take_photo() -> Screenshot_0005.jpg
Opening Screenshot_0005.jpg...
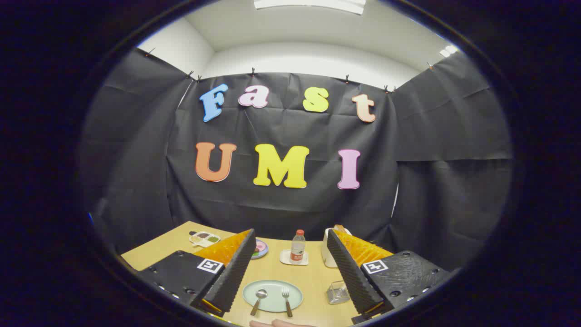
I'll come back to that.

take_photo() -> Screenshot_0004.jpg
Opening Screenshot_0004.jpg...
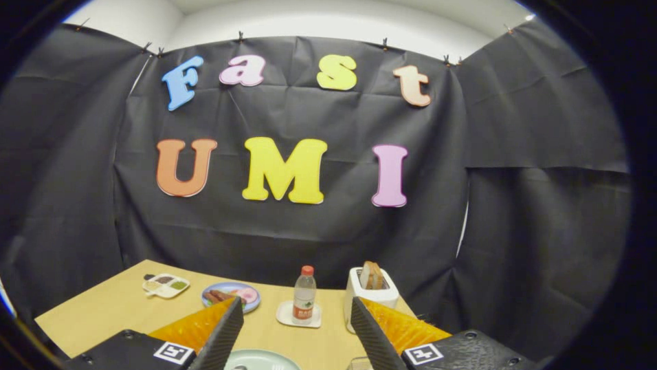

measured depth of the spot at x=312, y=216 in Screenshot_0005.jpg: 0.891 m
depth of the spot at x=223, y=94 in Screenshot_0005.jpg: 0.932 m
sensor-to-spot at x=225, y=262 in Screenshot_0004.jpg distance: 0.828 m
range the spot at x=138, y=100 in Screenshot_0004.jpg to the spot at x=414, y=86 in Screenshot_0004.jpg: 1.487 m
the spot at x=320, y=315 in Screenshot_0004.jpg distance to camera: 0.562 m
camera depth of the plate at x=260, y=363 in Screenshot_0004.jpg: 0.306 m
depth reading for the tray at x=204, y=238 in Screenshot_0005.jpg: 0.596 m
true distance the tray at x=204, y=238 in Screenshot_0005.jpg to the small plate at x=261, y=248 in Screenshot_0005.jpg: 0.327 m
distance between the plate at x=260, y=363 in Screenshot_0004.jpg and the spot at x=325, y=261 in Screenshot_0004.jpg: 0.590 m
